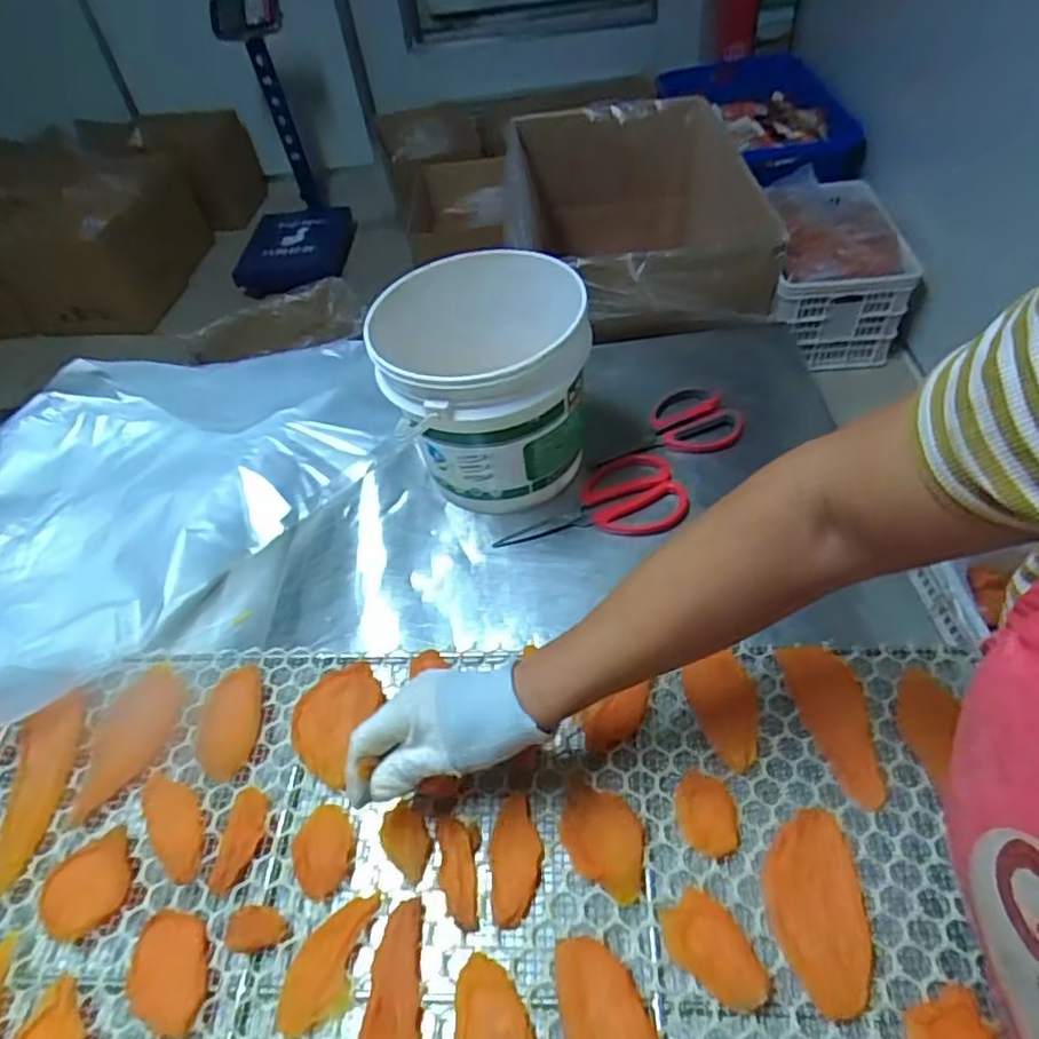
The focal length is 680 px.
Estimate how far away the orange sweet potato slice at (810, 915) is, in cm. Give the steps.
Opposite edges: (797, 811), (846, 1022)
Physical span ≈ 13.8 cm
Span in pixels = √((846 − 797)² + (1022 − 811)²) = 217 px
Depth = focal length × physical span / span in pixels = 680 × 13.8 / 217 = 43.2 cm
